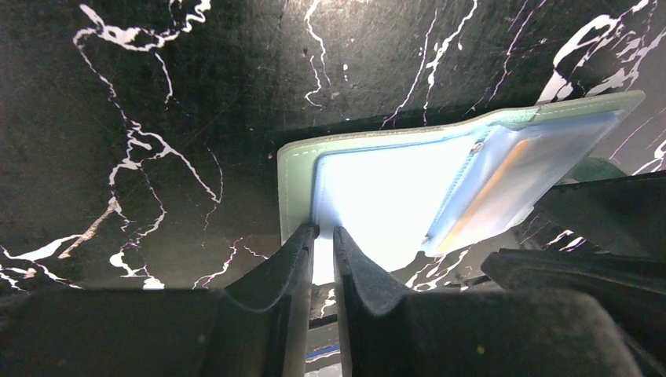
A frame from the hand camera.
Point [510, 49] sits 11.0 centimetres from the camera.
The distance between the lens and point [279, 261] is 9.9 centimetres.
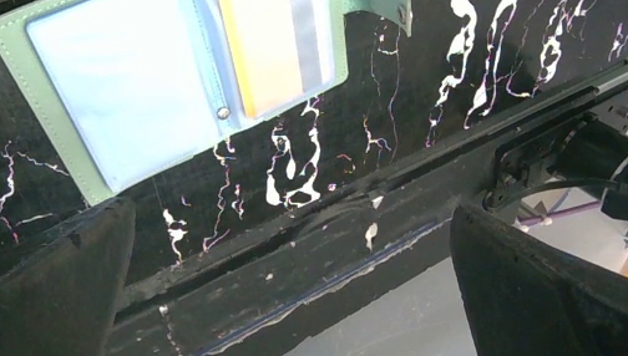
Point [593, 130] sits 48.5 centimetres from the camera.
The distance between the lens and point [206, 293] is 36.2 centimetres.
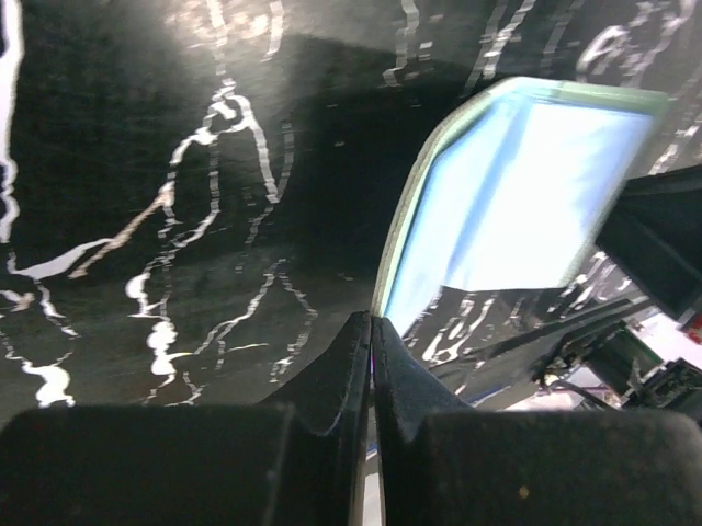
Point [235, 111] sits 12.1 centimetres from the camera.
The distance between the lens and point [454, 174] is 16.3 centimetres.
